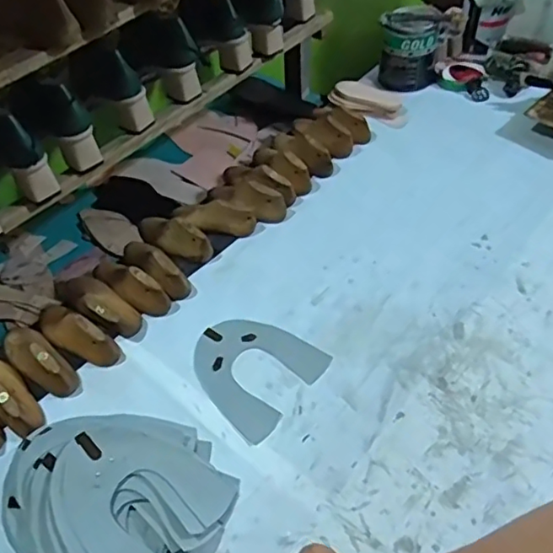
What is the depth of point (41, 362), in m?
0.723
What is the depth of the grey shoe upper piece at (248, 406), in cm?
75.2
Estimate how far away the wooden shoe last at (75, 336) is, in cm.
77.3
